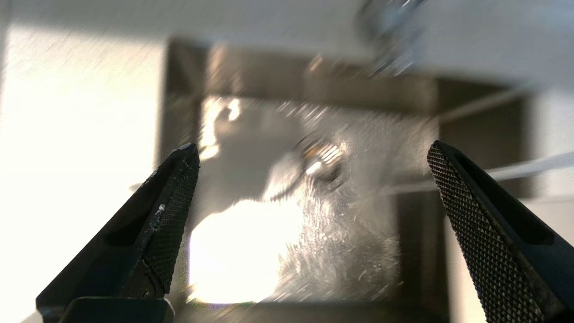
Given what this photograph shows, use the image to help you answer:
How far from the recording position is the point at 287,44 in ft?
1.283

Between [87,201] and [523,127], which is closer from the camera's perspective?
[87,201]

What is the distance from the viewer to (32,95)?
321 millimetres

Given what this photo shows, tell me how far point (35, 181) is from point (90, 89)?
113mm

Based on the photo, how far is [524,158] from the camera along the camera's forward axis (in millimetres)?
456

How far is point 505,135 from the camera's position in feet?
1.604

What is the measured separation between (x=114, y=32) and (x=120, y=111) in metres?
0.090

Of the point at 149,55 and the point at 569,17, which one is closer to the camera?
the point at 149,55

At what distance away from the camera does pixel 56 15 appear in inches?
12.94

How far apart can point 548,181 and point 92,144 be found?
607 millimetres

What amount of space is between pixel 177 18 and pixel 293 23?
0.141 m

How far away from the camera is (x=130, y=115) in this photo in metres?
0.344

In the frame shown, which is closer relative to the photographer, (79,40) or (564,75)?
(79,40)

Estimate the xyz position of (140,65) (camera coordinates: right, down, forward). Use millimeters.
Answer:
(-169, -110, 348)

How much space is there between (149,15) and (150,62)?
0.055 m

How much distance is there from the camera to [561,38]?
1.490 feet

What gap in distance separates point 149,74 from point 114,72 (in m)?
0.037

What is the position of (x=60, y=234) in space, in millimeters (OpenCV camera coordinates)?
(-243, 78, 322)

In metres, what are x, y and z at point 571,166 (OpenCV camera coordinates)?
(0.421, 0.008, 0.441)

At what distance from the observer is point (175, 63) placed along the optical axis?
380 millimetres

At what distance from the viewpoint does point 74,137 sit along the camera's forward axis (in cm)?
32.9
